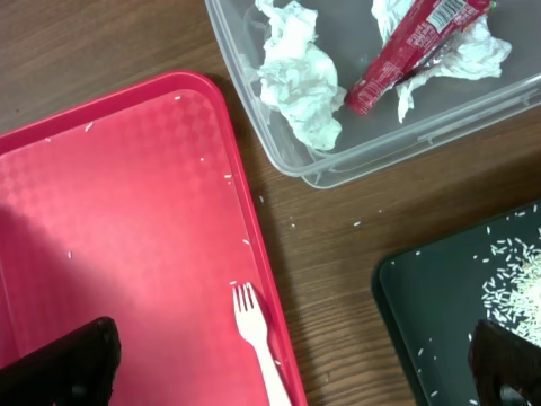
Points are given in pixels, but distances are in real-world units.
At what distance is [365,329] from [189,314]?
0.164 metres

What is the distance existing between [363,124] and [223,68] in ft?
0.480

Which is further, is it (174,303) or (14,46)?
(14,46)

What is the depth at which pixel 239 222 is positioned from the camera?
34.6 centimetres

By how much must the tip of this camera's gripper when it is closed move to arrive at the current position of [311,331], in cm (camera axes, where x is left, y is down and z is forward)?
(-3.1, 8.1, 23.3)

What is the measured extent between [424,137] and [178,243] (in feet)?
0.808

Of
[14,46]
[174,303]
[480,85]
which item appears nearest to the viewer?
[480,85]

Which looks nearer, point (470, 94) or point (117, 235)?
point (470, 94)

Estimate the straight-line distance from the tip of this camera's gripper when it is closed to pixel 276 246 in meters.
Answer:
0.244

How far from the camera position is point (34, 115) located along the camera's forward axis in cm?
40.2

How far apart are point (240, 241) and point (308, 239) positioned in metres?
0.063

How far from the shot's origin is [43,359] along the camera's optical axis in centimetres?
7.2

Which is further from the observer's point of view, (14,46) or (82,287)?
(14,46)

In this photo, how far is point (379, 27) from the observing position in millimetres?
310

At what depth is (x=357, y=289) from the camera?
1.053 feet

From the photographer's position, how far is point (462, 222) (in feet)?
0.999

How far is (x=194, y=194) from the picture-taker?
357 mm

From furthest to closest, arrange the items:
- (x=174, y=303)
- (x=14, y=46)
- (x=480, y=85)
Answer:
1. (x=14, y=46)
2. (x=174, y=303)
3. (x=480, y=85)

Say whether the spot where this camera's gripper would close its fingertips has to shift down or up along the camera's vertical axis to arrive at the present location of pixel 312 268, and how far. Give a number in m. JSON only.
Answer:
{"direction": "down", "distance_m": 0.025}

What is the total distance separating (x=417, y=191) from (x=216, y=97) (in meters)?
0.202

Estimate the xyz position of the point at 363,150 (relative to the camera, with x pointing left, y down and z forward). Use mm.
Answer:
(-79, -44, 306)

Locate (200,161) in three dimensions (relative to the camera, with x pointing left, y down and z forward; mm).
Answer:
(67, -40, 357)

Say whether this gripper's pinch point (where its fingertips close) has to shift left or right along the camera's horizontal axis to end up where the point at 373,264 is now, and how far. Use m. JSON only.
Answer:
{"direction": "right", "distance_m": 0.086}

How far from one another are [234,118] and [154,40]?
120mm

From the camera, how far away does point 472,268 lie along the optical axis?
0.299 meters

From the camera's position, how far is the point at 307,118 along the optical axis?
0.293 meters

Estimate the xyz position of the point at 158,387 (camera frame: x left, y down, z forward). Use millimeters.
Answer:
(107, 176, 356)
